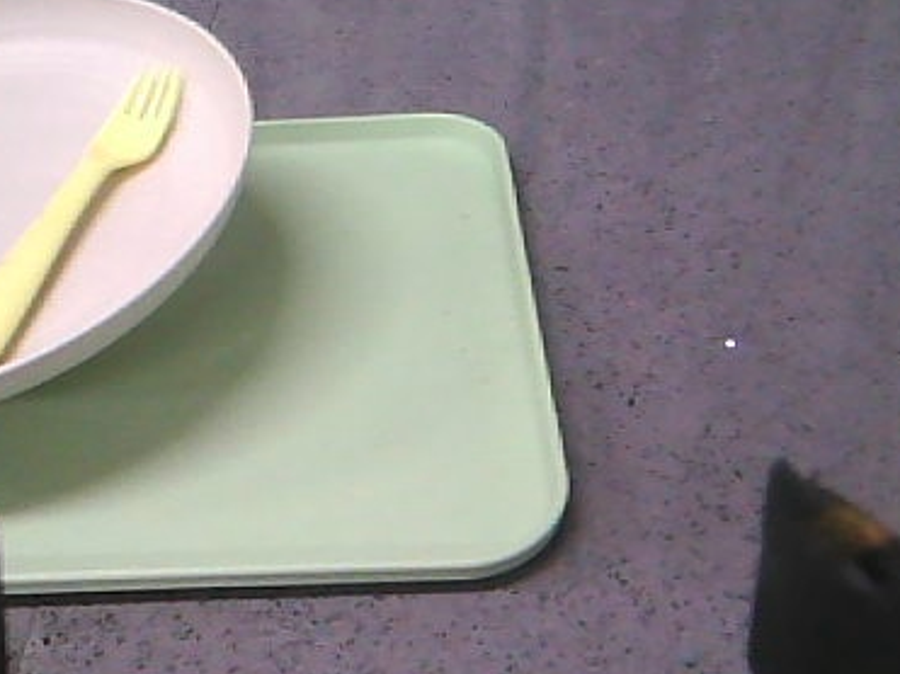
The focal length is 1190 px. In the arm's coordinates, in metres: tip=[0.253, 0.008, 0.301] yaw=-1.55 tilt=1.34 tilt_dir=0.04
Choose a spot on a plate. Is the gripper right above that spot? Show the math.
Plate: pixel (27, 69)
Spot straight below the gripper: below the image
Gap right in the image ≈ -0.150 m
Gap up in the image ≈ 0.390 m
Image right, in the arm's axes = (cos(yaw), sin(yaw)) = (cos(-1.55), sin(-1.55)) = (0.021, -1.000)
Image up, in the arm's axes = (-sin(yaw), cos(yaw)) = (1.000, 0.021)
Move = gap right × image right + gap up × image up = -0.150 × (0.021, -1.000) + 0.390 × (1.000, 0.021) = (0.387, 0.158) m
Target = tip + move = (0.253, 0.008) + (0.387, 0.158) = (0.640, 0.166) m
Distance to move = √(0.387² + 0.158²) = 0.418 m
Lined up (within 0.02 m)? 0.418 ≥ 0.02, so no
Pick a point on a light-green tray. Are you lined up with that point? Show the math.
Light-green tray: pixel (331, 415)
Spot straight below the gripper: below the image
Gap right in the image ≈ -0.026 m
Gap up in the image ≈ 0.230 m
Image right, in the arm's axes = (cos(yaw), sin(yaw)) = (cos(-1.55), sin(-1.55)) = (0.021, -1.000)
Image up, in the arm's axes = (-sin(yaw), cos(yaw)) = (1.000, 0.021)
Move = gap right × image right + gap up × image up = -0.026 × (0.021, -1.000) + 0.230 × (1.000, 0.021) = (0.229, 0.031) m
Target = tip + move = (0.253, 0.008) + (0.229, 0.031) = (0.482, 0.039) m
Distance to move = √(0.229² + 0.031²) = 0.231 m
Lined up (within 0.02 m)? 0.231 ≥ 0.02, so no
